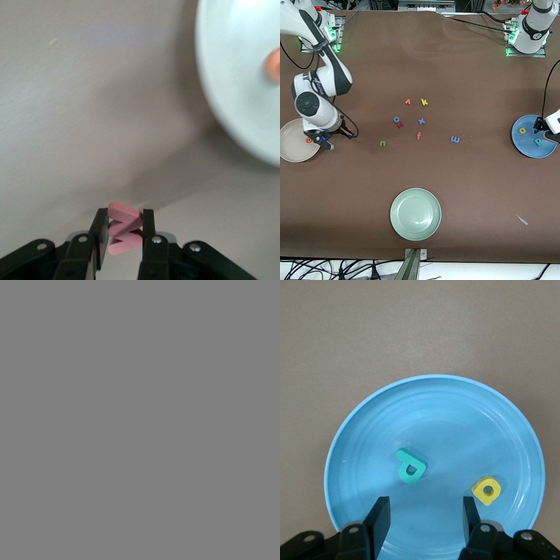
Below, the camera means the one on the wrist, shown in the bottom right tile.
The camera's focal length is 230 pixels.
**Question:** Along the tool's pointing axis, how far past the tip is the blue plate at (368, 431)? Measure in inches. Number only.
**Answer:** 1.9

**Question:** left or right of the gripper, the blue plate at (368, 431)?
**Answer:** left

